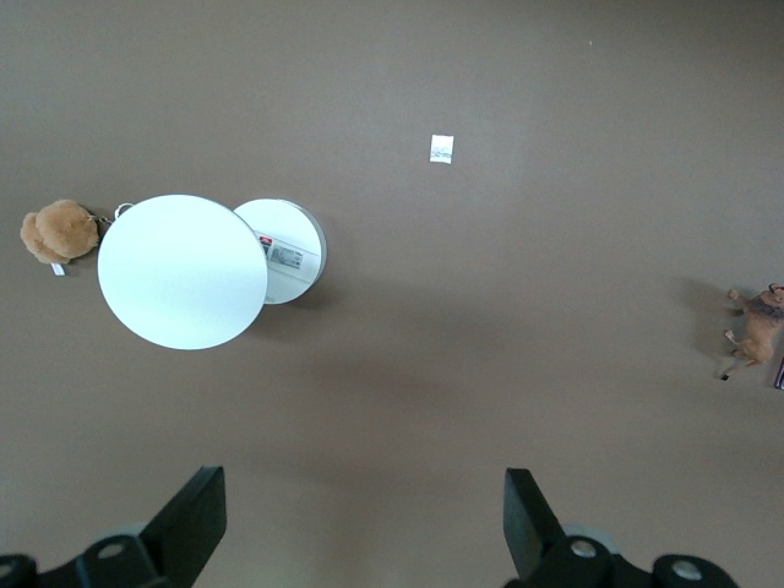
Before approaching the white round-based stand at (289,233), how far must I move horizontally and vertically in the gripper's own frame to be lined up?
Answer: 10.7 cm left, then 10.3 cm up
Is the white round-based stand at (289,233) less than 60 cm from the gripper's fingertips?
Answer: yes
